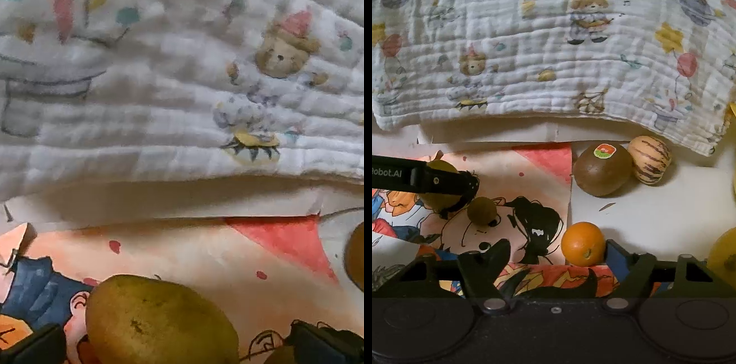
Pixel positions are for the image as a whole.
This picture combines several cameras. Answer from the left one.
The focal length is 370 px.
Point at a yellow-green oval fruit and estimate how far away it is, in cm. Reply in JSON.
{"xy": [161, 336], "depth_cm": 13.4}
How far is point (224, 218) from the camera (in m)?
0.241
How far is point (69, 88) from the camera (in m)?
0.089
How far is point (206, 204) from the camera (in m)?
0.200
